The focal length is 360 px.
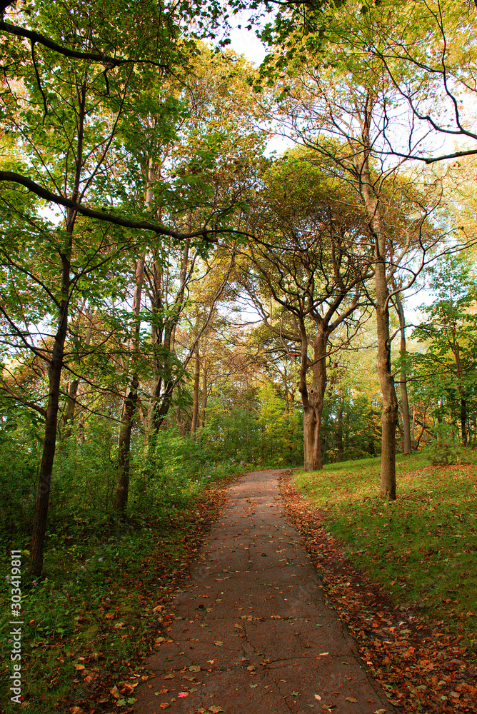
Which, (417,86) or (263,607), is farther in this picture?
(417,86)

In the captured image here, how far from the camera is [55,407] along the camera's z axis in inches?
183

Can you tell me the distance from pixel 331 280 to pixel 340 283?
9.96 ft

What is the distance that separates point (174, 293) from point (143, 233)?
755 cm

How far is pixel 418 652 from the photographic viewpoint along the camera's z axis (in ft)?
11.6

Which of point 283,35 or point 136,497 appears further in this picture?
point 136,497

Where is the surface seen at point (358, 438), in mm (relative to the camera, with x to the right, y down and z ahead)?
(9641, 6494, 29125)

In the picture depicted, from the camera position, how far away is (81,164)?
16.5ft

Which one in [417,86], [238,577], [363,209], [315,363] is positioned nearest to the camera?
[238,577]

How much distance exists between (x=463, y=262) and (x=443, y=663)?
13.8 metres

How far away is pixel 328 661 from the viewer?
3.44 meters

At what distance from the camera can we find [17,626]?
139 inches

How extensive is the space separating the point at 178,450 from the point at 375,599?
32.6 feet

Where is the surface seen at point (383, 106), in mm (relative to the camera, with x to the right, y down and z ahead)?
(2982, -5162, 7496)

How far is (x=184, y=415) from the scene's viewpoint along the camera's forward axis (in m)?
30.7

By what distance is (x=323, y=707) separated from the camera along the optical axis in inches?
113

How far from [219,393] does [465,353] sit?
18.0 m

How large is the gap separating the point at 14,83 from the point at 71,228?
21.0 feet

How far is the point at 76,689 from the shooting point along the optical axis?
3004mm

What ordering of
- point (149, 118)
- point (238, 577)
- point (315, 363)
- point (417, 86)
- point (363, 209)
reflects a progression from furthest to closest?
point (315, 363) > point (363, 209) > point (149, 118) > point (417, 86) > point (238, 577)

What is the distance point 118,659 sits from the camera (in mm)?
3469

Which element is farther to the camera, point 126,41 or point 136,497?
point 136,497

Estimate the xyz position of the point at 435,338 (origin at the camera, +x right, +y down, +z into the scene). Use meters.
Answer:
(9.35, -0.86, 17.22)
